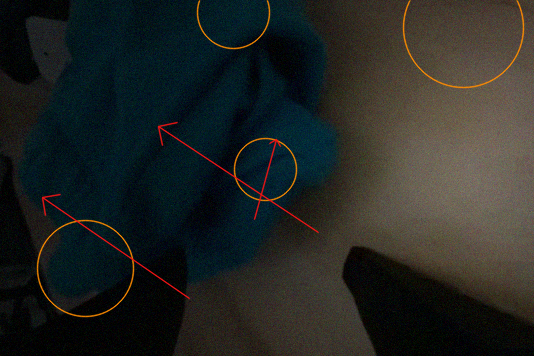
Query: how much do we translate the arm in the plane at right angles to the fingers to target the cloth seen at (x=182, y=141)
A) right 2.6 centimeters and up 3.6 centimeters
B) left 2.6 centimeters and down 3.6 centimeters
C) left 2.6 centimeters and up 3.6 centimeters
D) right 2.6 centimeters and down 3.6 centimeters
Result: C
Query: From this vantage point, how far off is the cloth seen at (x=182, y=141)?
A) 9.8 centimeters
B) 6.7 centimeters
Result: A
